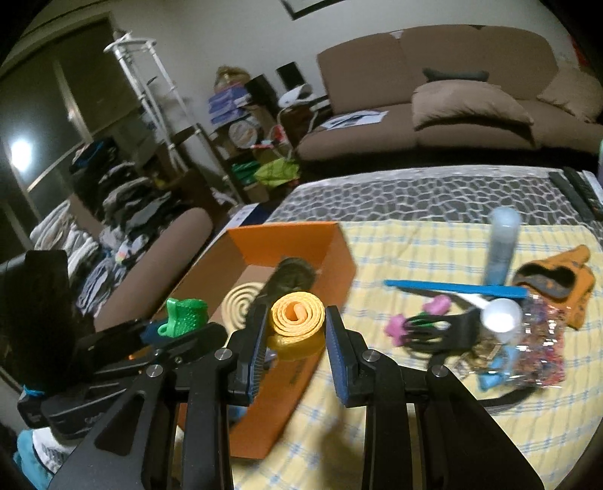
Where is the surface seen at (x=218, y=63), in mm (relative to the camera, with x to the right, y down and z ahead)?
(-690, -1655, 1466)

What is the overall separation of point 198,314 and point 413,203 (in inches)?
16.24

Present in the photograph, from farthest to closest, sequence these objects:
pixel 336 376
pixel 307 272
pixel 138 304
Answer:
1. pixel 138 304
2. pixel 307 272
3. pixel 336 376

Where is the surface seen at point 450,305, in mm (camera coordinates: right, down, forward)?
(180, 65, 222)

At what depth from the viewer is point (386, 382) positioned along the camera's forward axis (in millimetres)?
64

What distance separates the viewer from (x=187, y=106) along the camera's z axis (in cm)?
148.3

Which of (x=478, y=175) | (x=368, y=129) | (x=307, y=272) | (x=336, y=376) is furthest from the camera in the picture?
(x=368, y=129)

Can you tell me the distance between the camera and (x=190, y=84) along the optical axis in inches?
56.46

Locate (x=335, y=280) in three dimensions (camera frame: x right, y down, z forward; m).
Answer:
(0.048, 0.036, 0.276)

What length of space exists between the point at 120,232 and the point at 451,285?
114.5 cm

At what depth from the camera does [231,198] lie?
4.230 feet

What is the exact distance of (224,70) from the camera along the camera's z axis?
4.702 ft

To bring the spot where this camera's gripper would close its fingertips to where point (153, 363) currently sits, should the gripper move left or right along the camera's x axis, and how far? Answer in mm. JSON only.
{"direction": "left", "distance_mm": 81}

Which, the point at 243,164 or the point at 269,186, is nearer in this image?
the point at 269,186

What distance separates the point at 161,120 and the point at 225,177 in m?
0.526

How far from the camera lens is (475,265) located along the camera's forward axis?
0.820 feet

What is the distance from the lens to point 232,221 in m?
1.024

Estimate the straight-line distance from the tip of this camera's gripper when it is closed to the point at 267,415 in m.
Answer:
0.131

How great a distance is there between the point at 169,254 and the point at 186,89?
1547mm

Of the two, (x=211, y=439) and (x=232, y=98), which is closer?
(x=211, y=439)

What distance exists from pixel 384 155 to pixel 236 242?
2.602 ft

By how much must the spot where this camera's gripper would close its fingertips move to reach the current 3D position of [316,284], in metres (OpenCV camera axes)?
(0.019, -0.003, 0.104)

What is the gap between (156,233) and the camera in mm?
877

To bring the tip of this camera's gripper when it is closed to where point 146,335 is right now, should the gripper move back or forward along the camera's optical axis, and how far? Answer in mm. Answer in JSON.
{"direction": "forward", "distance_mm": 20}

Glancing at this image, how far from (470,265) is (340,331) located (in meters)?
0.271

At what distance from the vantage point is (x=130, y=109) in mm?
1160
